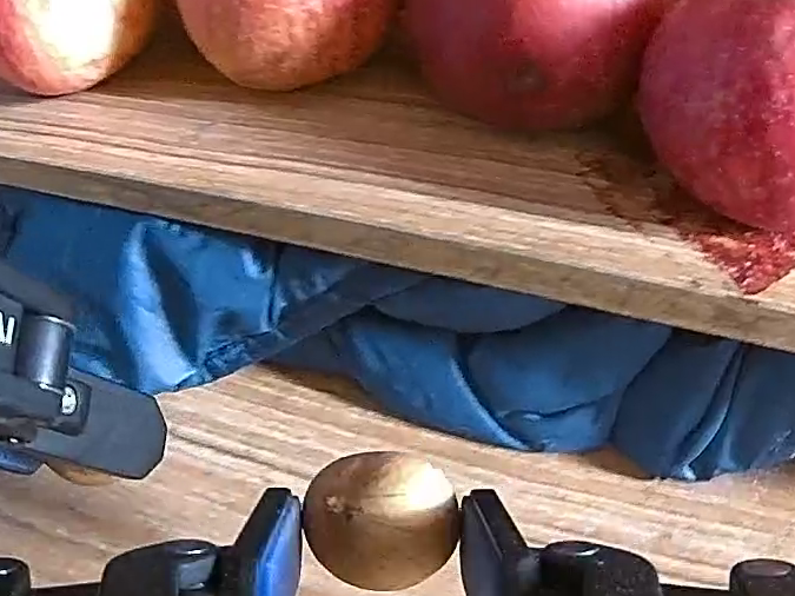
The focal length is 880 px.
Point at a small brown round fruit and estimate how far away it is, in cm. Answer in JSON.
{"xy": [379, 511], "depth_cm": 13.3}
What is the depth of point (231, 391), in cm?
26.1
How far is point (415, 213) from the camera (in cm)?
20.9
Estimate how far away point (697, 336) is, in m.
0.211
